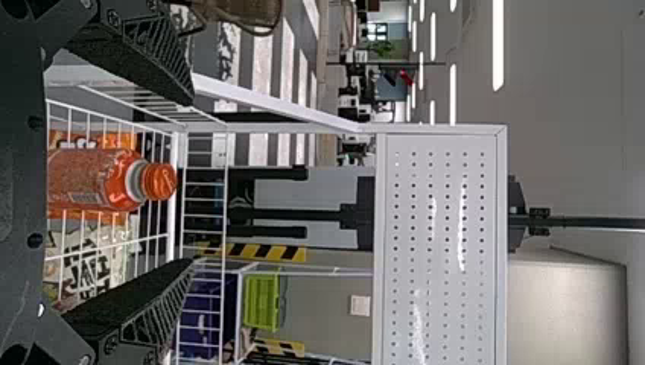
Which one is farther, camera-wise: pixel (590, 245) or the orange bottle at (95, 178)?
My answer is pixel (590, 245).
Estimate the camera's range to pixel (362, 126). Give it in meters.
That's 0.52 m.
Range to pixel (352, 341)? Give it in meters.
Roughly 2.11 m from the viewpoint.
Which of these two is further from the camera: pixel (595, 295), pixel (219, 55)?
That would be pixel (219, 55).
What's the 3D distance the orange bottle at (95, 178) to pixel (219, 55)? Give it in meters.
They're about 2.50 m apart.
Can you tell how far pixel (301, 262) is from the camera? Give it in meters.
2.18 m, roughly.
